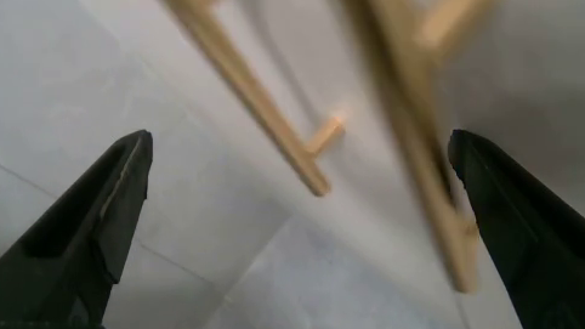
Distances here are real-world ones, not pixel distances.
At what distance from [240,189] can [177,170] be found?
0.453 ft

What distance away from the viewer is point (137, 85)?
527 millimetres

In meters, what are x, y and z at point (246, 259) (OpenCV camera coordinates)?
(-0.092, 0.191, 0.804)

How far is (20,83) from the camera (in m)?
0.44

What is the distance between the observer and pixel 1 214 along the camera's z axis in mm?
482

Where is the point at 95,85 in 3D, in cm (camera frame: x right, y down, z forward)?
(-25.3, -10.1, 49.1)

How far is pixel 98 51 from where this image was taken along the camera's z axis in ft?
1.57

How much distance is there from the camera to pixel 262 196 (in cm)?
76.4

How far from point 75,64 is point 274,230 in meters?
0.49

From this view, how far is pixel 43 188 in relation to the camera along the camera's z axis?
0.50 meters

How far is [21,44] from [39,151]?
13.2 cm

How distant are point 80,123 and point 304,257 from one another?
1.546 ft

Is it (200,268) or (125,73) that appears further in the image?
(200,268)

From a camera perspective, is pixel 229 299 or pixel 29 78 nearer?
pixel 29 78

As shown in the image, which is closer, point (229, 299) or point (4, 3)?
point (4, 3)

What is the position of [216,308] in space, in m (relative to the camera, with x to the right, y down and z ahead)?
(-0.154, 0.292, 0.803)

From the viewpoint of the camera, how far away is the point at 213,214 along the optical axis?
2.307 feet

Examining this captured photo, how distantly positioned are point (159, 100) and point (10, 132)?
7.36 inches

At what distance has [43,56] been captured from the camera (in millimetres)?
441

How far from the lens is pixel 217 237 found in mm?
732

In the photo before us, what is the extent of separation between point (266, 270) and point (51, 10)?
582 mm
